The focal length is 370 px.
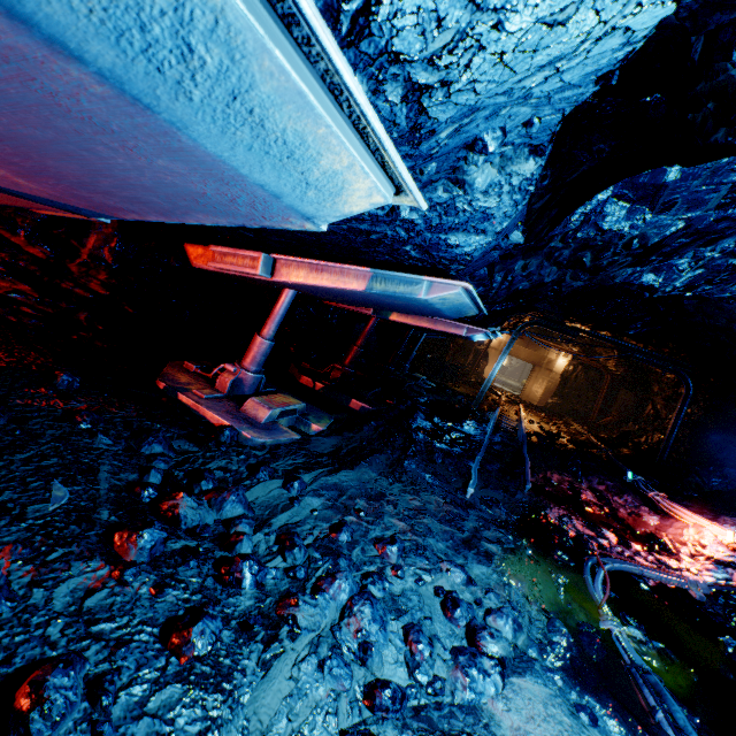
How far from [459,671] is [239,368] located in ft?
12.0

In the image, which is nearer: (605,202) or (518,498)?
(605,202)

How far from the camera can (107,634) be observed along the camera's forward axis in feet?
5.15

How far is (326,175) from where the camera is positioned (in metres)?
1.11

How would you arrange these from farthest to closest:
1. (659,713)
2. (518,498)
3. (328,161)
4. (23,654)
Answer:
1. (518,498)
2. (659,713)
3. (23,654)
4. (328,161)

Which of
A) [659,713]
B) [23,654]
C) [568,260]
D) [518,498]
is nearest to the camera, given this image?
[23,654]

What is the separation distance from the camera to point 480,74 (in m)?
0.95

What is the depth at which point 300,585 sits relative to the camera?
2354mm

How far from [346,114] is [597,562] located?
5.45 metres

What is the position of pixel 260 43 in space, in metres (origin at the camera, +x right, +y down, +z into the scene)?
(-0.20, -0.59, 0.67)

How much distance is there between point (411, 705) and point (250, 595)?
105 centimetres

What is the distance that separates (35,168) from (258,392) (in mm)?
3873

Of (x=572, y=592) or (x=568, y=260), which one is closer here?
(x=572, y=592)

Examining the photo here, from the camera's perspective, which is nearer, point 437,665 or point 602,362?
point 437,665

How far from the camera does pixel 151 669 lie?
59.8 inches

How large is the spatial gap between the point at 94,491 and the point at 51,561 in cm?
62

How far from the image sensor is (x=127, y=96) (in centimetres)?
74

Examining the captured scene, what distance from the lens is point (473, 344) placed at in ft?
73.4

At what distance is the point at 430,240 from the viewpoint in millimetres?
2654

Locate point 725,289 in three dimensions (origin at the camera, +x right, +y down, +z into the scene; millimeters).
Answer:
(3754, -828, 3869)

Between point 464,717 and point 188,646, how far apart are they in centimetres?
150

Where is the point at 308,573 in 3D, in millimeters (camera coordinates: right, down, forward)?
(-400, 1387, 2486)

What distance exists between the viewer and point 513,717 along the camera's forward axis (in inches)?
81.0
